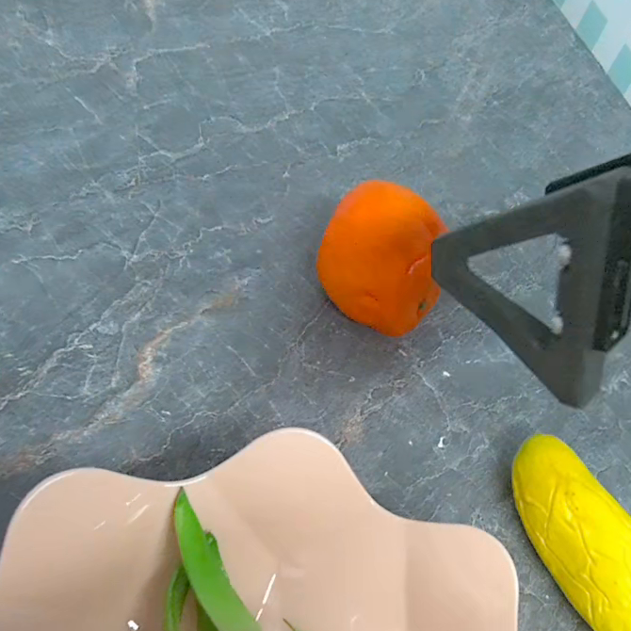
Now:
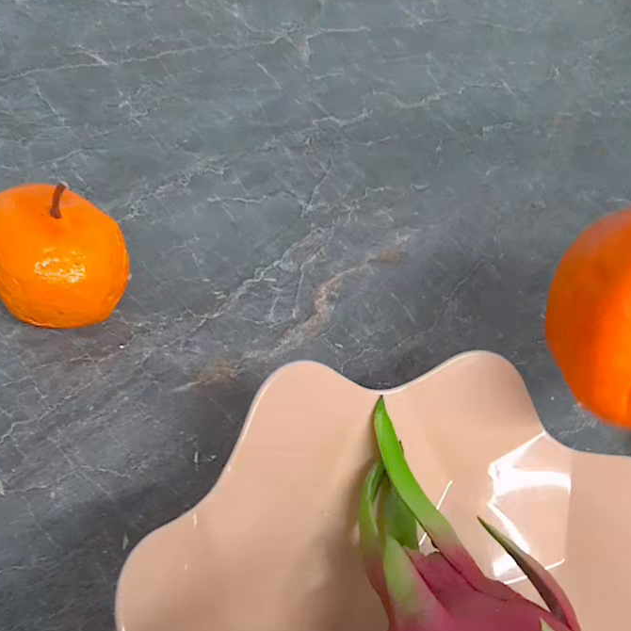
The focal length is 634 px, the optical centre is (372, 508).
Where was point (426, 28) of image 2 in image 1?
[273, 39]
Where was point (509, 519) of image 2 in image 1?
[344, 598]
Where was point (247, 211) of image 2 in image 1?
[59, 270]
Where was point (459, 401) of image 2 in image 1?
[273, 483]
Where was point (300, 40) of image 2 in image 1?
[127, 66]
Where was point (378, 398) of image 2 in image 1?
[177, 491]
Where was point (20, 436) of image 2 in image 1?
out of view
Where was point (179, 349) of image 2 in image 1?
out of view
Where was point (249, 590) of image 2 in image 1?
out of view
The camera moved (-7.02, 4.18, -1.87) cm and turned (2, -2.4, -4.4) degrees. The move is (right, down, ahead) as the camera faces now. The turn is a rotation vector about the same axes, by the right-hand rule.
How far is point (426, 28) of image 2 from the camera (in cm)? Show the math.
Match in image 1: (273, 39)
Lens distortion: small, but non-square pixels can throw off triangulation
Estimated depth ≈ 49.4 cm
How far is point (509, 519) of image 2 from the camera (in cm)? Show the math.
Match in image 1: (344, 598)
Lens distortion: small
With the camera's turn undone = (344, 598) rotated by (-2, 2.4, 4.4) degrees = (363, 619)
Shift in x = 363 − 509 = -146 px
Pixels from centre = 363 − 372 = -9 px
Depth = (focal length × move right − pixels from centre × move ahead) ÷ shift = (634 × (-7.02) − (-9) × (-1.87)) ÷ (-146) = (-4450.68 − 16.83) ÷ (-146) = -4467.51 ÷ (-146) = 30.6 cm
